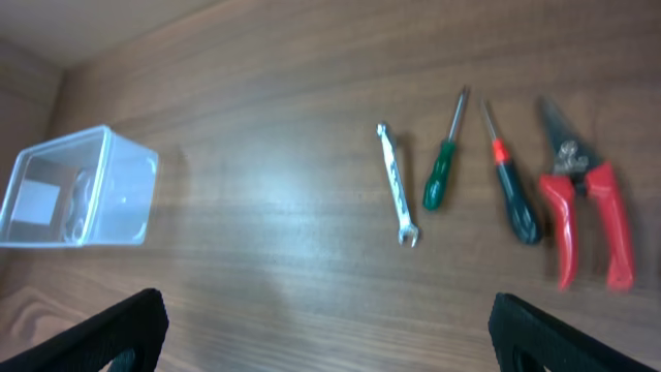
Prompt: Tell me which way, left or right, the TCP should go for the green screwdriver at x=437, y=182.
Response: Right

Prompt: Tell me which way, left or right, the TCP should go for the silver wrench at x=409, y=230.
Response: Right

Prompt: how far do the fingers have to go forward to get to the silver wrench
Response: 21.7 cm

Prompt: The green screwdriver at x=437, y=182: how far in front of the fingers, along the direction the hand points?
Response: 22.6 cm

